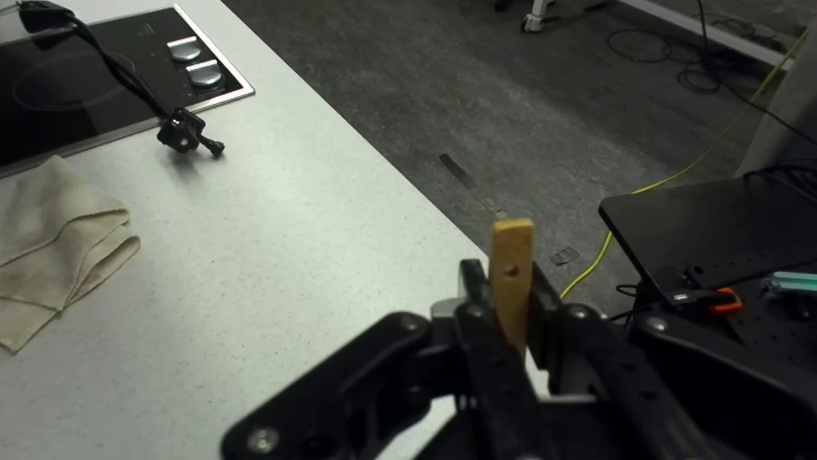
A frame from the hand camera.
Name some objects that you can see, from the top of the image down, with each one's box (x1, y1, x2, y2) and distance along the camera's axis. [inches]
black cable: [607, 0, 817, 146]; 94.5 in
black cooktop: [0, 6, 254, 175]; 22.7 in
black cable: [691, 12, 779, 41]; 97.7 in
black cable: [68, 15, 170, 120]; 23.8 in
beige cloth: [0, 157, 140, 352]; 16.8 in
teal tool: [765, 272, 817, 293]; 22.1 in

